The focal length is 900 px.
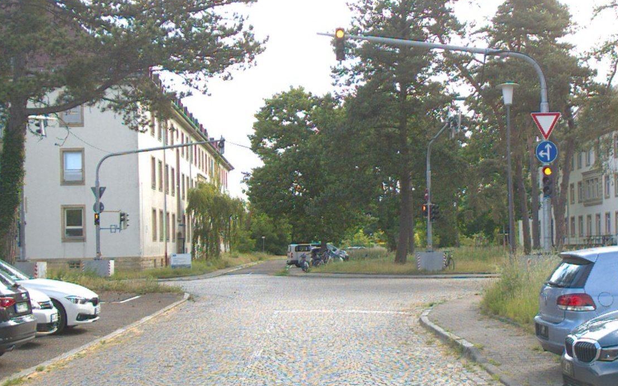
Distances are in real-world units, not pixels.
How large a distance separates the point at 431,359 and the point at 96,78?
22.7 metres

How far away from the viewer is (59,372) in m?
12.6

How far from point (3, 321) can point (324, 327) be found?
7056 millimetres

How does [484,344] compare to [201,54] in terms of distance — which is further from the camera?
[201,54]

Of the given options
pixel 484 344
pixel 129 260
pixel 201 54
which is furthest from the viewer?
pixel 129 260

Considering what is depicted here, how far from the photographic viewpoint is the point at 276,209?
65.8m

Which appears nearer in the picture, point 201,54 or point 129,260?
point 201,54

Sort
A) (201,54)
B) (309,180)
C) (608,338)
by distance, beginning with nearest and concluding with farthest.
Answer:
1. (608,338)
2. (201,54)
3. (309,180)

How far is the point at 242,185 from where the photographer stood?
69.1 meters

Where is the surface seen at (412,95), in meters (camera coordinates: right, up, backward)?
(6.32, 5.68, -55.32)

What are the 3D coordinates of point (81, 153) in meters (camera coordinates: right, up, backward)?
(-14.50, 2.35, -58.61)

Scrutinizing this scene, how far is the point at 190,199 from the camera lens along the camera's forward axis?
77051 mm

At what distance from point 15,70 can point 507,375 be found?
2321 centimetres

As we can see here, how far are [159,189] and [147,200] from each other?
467 cm

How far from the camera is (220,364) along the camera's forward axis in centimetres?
1213

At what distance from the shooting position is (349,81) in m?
55.4

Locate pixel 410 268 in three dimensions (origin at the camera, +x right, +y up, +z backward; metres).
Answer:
(5.40, -3.81, -47.48)

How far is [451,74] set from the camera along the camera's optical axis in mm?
48783

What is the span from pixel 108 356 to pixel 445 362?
209 inches

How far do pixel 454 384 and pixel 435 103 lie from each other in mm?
38306

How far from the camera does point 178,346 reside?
15116mm

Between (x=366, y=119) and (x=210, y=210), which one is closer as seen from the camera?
(x=366, y=119)

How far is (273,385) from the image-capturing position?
10.2 m
